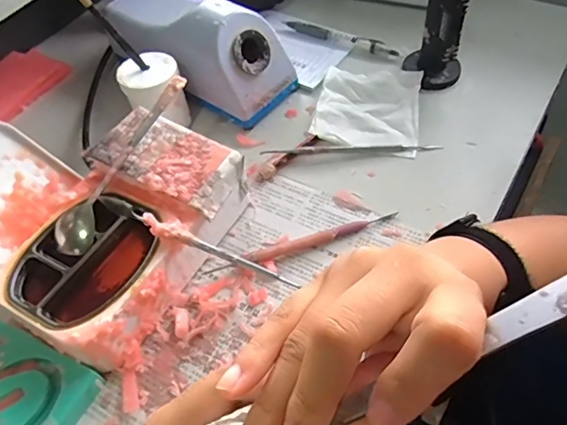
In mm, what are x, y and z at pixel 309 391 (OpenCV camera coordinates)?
(9, 59, 162)

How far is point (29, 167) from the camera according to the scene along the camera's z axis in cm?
44.3

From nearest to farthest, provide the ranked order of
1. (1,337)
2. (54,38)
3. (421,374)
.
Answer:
(421,374) → (1,337) → (54,38)

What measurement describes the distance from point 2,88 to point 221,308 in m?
0.40

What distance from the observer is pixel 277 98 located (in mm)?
529

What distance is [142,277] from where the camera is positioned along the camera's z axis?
0.36 meters

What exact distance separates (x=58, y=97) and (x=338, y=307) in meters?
0.53

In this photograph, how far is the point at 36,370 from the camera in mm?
359

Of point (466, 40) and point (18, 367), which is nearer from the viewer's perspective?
point (18, 367)

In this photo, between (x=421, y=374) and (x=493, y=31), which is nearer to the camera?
(x=421, y=374)

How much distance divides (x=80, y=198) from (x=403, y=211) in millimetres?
268

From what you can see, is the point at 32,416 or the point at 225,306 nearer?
the point at 32,416

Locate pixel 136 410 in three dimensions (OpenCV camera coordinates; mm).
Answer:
(-103, 139, 349)

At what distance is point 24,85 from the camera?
0.59 m

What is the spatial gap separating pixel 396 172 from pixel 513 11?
12.13 inches

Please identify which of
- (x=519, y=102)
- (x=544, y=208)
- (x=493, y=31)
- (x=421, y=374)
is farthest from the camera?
(x=544, y=208)

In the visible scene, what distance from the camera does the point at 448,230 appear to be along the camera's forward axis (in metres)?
0.30

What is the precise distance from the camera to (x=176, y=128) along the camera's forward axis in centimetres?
42.9

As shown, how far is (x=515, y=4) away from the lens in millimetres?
612

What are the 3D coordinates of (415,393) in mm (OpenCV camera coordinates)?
(40, 55, 147)

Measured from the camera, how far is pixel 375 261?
186 mm

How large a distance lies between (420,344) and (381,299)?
0.91 inches

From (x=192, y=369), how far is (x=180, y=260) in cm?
8.3
